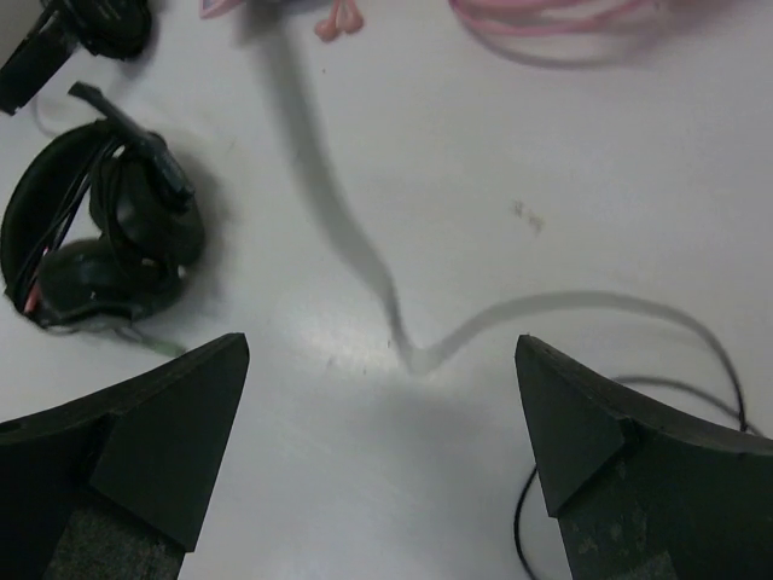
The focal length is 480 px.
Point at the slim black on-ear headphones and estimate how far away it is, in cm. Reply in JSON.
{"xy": [125, 277], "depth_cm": 29.0}
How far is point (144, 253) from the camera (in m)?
0.30
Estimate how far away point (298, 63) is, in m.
0.38
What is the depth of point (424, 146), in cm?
32.6
